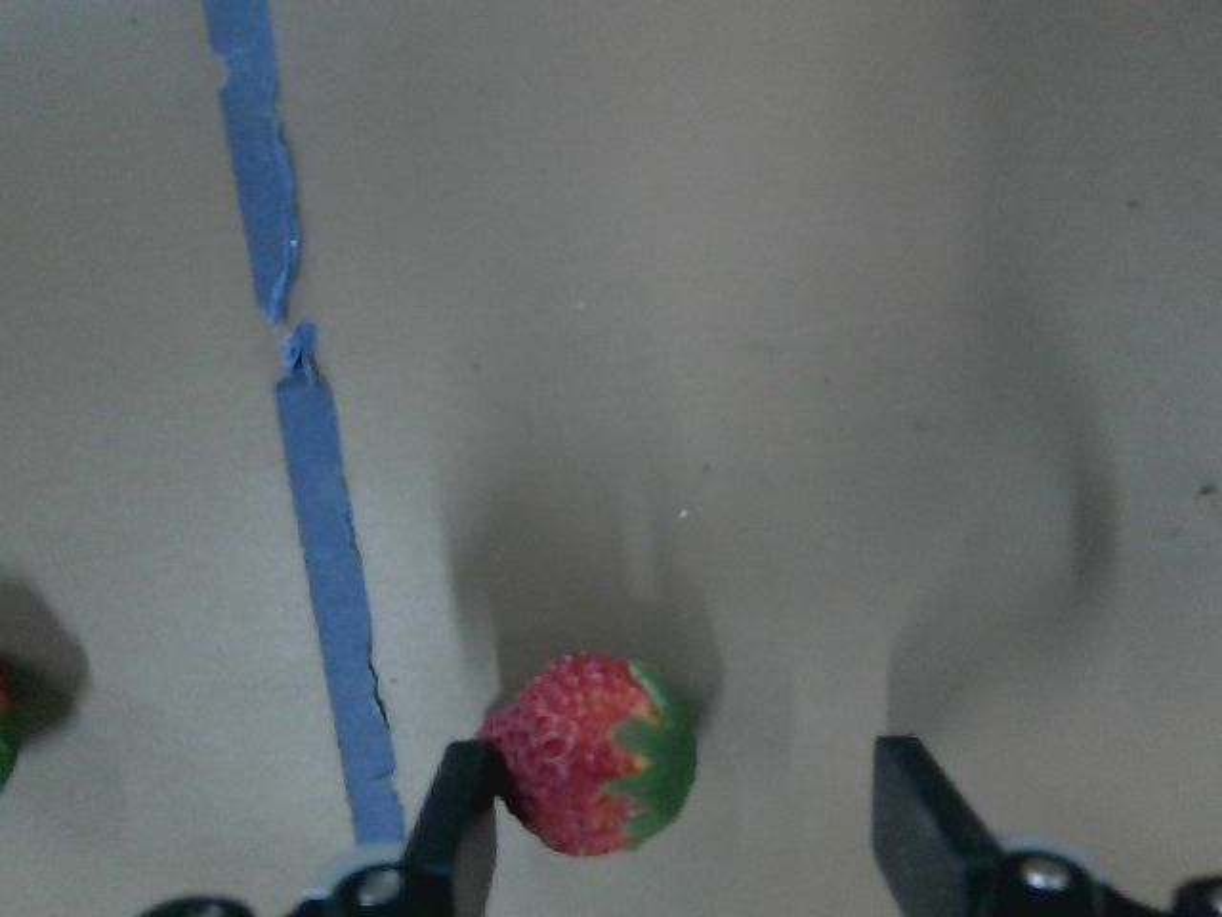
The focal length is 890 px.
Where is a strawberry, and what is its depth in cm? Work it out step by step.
Pixel: (596, 740)
Edges: (531, 680), (660, 829)
Span in pixels = sqrt((660 - 531)^2 + (829 - 680)^2) = 197 px
Real span: about 3.1 cm
Depth = focal length * real span / span in pixels = 890 * 3.1 / 197 = 14.0 cm
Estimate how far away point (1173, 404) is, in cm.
14.8
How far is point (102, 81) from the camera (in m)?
0.14
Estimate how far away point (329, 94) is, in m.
0.14
